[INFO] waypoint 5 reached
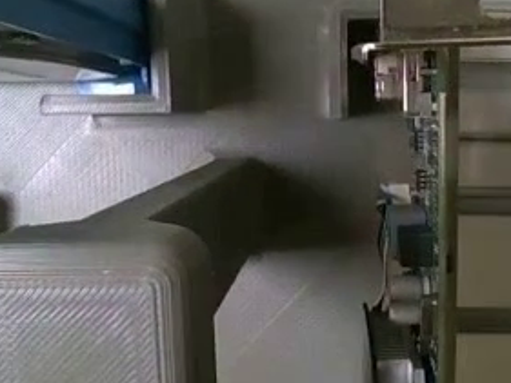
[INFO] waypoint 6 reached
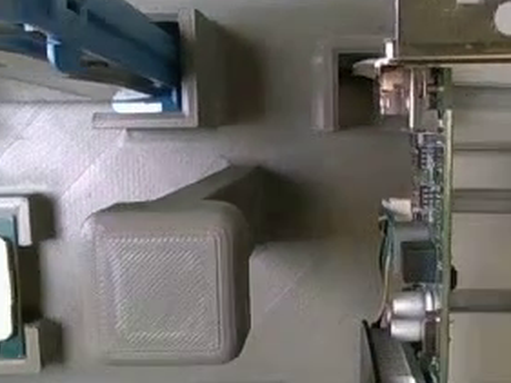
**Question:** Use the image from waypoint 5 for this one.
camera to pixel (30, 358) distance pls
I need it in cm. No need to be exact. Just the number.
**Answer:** 9

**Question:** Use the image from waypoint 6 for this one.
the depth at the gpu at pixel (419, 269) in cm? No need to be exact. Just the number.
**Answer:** 15

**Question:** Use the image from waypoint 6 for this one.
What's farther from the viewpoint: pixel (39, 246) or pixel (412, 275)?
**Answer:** pixel (39, 246)

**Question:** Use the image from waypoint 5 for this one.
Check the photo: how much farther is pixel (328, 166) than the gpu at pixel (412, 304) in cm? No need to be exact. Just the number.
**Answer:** 7

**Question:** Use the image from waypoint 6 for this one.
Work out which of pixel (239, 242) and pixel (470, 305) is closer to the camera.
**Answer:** pixel (239, 242)

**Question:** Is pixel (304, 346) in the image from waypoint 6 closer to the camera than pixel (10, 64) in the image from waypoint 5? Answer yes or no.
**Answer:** no

